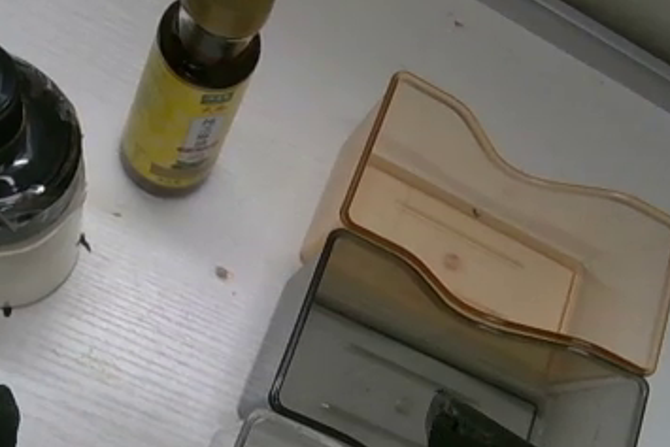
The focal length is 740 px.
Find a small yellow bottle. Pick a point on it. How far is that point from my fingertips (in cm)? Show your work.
Where the fingertips would meet: at (218, 406), depth ≈ 14.9 cm
Small yellow bottle: at (204, 53), depth ≈ 24.3 cm
Ahead = object depth − fingertip depth = 24.3 − 14.9 = 9.4 cm
Right of the fingertips ≈ -0.8 cm
Down from the fingertips ≈ -10.6 cm
Straight-line distance = √(ahead² + right² + down²) = √(9.4² + (-0.8)² + (-10.6)²) = 14.2 cm
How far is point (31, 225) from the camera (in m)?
0.234
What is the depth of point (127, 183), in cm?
34.8
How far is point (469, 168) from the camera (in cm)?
36.7
